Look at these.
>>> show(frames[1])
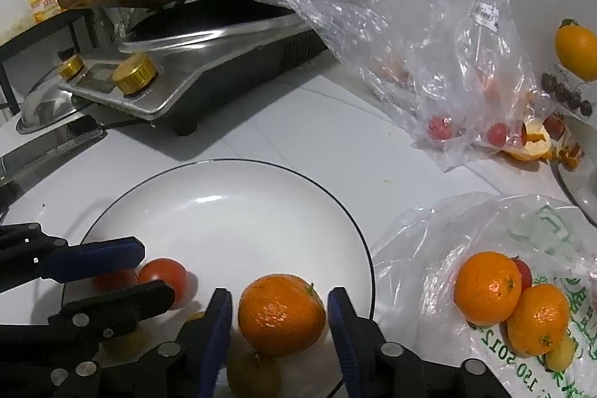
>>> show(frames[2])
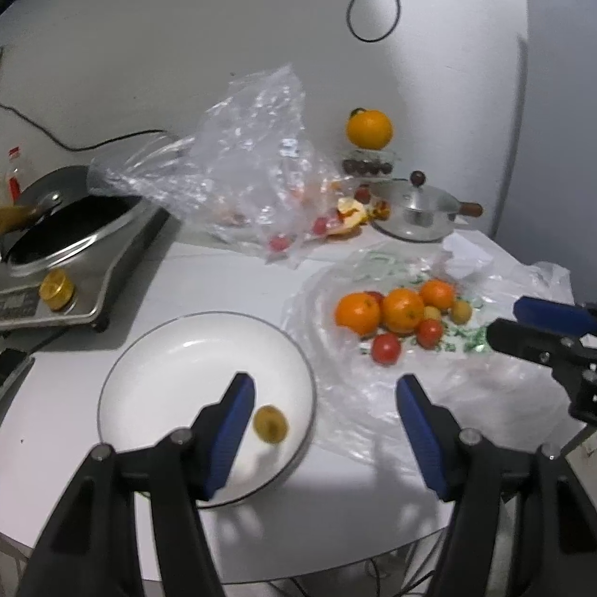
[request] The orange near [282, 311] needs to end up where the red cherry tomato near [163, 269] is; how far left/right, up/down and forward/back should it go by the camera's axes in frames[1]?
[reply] Left by 2.4 inches, up by 0.4 inches and forward by 1.2 inches
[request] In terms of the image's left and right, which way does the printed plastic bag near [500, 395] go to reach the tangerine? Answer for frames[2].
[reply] Left
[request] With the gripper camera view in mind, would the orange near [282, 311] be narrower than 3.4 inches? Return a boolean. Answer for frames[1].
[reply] True
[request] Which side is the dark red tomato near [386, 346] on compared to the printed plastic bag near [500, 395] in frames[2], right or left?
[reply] Left
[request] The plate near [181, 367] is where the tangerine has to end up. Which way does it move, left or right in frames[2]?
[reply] Left
